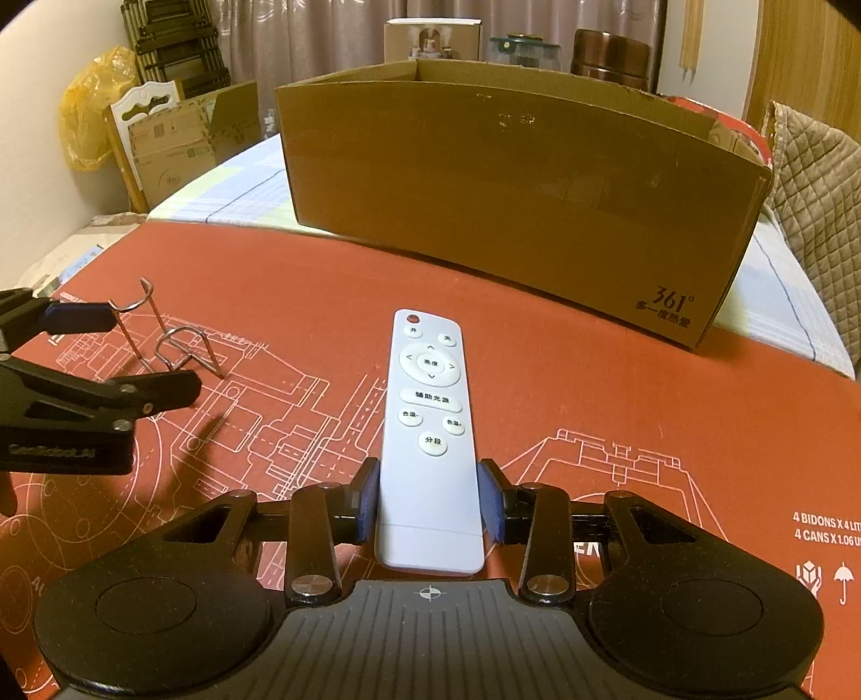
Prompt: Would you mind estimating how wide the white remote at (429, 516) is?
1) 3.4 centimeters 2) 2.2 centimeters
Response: 1

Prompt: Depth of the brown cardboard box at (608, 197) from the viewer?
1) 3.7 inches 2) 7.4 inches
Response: 2

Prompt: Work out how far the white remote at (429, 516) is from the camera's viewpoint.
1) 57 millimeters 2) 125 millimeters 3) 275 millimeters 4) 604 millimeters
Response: 2

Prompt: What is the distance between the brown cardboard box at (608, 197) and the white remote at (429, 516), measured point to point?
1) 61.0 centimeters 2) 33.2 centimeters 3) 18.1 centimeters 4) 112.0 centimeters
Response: 3

